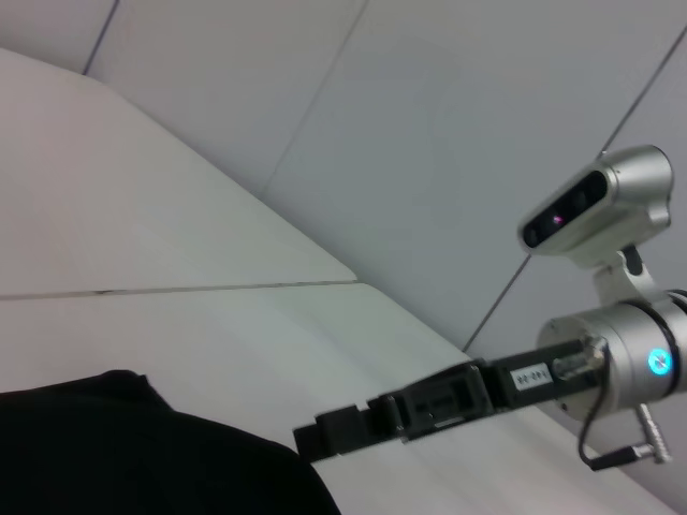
How far off is the wall panels near [451, 129] from pixel [405, 289]? -> about 9.0 inches
Please determine whether the wall panels near [451, 129] is closer to the camera than pixel [375, 432]. -> no
Please compare pixel [405, 289] and pixel [191, 348] and say which is nearer to the camera. -> pixel [191, 348]
Which one is farther, camera-wise: pixel [483, 279] or pixel [243, 292]? -> pixel [483, 279]
camera to pixel [529, 86] distance pls -> about 33.3 inches
